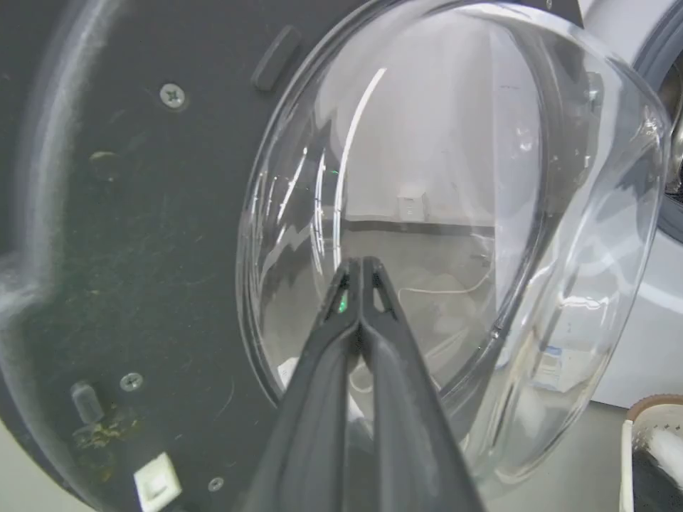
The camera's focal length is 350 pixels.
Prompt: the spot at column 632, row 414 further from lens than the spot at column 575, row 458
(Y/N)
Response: N

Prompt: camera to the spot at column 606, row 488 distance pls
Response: around 456 mm

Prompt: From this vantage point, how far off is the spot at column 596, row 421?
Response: around 541 mm

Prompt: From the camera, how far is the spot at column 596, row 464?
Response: around 489 mm

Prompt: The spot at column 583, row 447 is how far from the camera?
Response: around 517 mm

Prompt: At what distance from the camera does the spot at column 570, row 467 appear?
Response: around 503 mm

